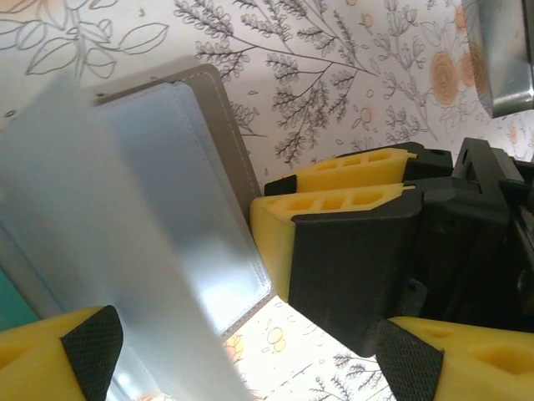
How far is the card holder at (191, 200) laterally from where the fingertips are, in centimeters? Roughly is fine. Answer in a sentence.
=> The off-center distance of the card holder at (191, 200) from the gripper centerline is 3 centimeters to the left.
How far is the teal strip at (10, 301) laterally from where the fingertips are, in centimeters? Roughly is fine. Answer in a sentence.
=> The off-center distance of the teal strip at (10, 301) from the gripper centerline is 8 centimeters to the left.
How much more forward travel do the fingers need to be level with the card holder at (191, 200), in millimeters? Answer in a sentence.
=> The card holder at (191, 200) lies ahead of the gripper tips, along the gripper axis, by 39 millimeters.
